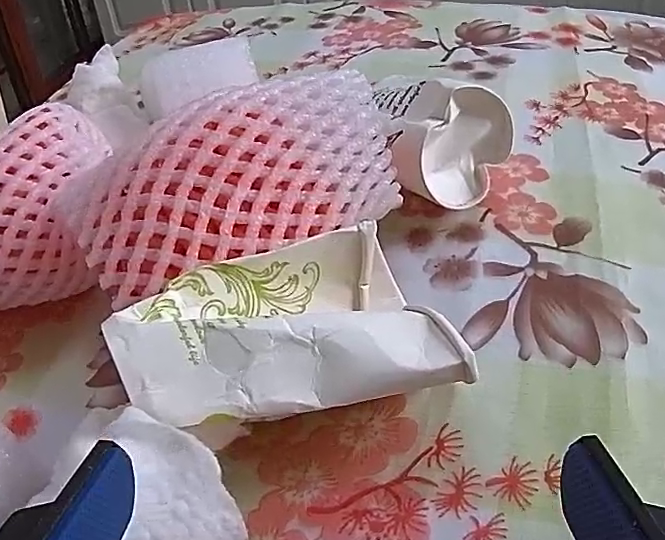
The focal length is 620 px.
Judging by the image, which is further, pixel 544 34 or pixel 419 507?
pixel 544 34

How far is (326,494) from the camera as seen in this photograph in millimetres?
170

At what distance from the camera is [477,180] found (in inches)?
9.68

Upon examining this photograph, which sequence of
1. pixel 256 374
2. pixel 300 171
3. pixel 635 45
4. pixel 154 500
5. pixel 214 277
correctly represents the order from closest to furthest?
pixel 154 500 → pixel 256 374 → pixel 214 277 → pixel 300 171 → pixel 635 45

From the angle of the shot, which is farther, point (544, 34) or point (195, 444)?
point (544, 34)

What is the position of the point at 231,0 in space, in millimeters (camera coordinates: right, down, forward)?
(-308, -816, 1730)

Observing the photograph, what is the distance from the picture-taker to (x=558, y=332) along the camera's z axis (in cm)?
20.2

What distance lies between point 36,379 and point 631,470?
0.21 m

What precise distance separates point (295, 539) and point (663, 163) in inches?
9.41

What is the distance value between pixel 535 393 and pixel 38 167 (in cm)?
19.6

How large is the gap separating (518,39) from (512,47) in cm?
1.6

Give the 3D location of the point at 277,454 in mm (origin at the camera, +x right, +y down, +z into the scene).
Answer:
(-17, 56, 183)

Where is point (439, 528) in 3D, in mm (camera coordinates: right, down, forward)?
(29, 71, 158)

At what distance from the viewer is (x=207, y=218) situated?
0.19 meters

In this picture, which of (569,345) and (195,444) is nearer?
(195,444)

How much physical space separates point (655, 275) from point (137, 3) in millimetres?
1965

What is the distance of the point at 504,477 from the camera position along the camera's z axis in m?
0.17

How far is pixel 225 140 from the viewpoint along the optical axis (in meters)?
0.20

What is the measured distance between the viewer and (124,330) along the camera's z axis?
152mm

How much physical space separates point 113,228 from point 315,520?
0.367ft

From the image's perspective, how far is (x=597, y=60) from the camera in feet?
1.17

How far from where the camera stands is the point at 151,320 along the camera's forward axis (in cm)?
15.7

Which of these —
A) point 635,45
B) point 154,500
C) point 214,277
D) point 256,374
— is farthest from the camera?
point 635,45
